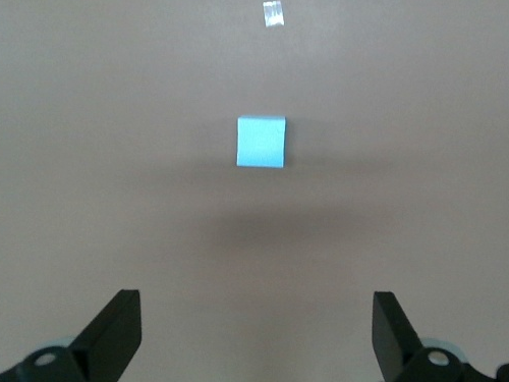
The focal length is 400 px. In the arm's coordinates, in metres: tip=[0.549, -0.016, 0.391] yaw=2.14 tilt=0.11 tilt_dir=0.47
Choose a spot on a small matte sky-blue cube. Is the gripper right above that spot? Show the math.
Small matte sky-blue cube: pixel (261, 134)
Going straight down, the gripper lands at: (278, 142)
Offset right in the image ≈ -0.023 m
Offset up in the image ≈ 0.010 m
Image right, in the arm's axes = (cos(yaw), sin(yaw)) = (cos(2.14), sin(2.14)) = (-0.539, 0.842)
Image up, in the arm's axes = (-sin(yaw), cos(yaw)) = (-0.842, -0.539)
Move = offset right × image right + offset up × image up = -0.023 × (-0.539, 0.842) + 0.010 × (-0.842, -0.539) = (0.004, -0.025) m
New position = tip + move = (0.549, -0.016) + (0.004, -0.025) = (0.553, -0.041) m
Length of the move = √(0.004² + (-0.025)²) = 0.025 m
Lined up (within 0.02 m)? 0.025 ≥ 0.02, so no
